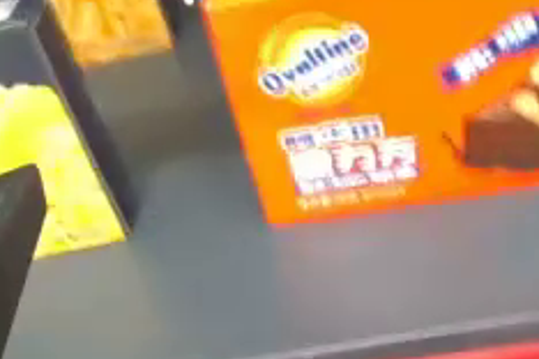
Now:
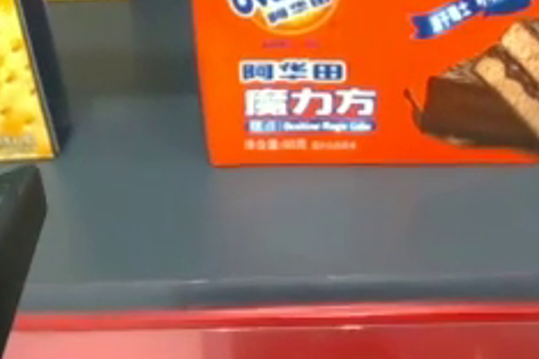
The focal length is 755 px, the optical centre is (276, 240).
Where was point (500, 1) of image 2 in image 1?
[522, 40]
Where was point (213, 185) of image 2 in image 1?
[275, 249]
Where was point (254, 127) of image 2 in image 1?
[305, 189]
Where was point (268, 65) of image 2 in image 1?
[308, 135]
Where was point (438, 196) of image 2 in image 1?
[490, 230]
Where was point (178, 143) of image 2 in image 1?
[237, 206]
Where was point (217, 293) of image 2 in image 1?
out of view
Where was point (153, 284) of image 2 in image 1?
out of view
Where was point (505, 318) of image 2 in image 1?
out of view
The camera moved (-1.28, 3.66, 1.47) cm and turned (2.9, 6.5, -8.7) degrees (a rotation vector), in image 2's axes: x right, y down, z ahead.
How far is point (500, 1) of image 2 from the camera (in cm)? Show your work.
In image 1: (522, 40)
Lens distortion: small
Corrected for the turn = (522, 40) rotated by (-2.9, -6.5, 8.7) degrees = (452, 117)
Parallax in y = 117 − 1 = 116 px
Pixels from centre = 117 − 240 = -123 px
Depth = (focal length × move down − pixels from centre × move ahead) / parallax = (755 × 3.66 − (-123) × 1.47) / 116 = (2763.3 − (-180.81)) / 116 = 2944.11 / 116 = 25.4 cm
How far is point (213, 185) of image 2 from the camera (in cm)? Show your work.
In image 1: (275, 249)
Lens distortion: small
Corrected for the turn = (275, 249) rotated by (-2.9, -6.5, 8.7) degrees = (185, 281)
Parallax in y = 281 − 185 = 96 px
Pixels from centre = 281 − 240 = 41 px
Depth = (focal length × move down − pixels from centre × move ahead) / parallax = (755 × 3.66 − 41 × 1.47) / 96 = (2763.3 − 60.27) / 96 = 2703.03 / 96 = 28.2 cm
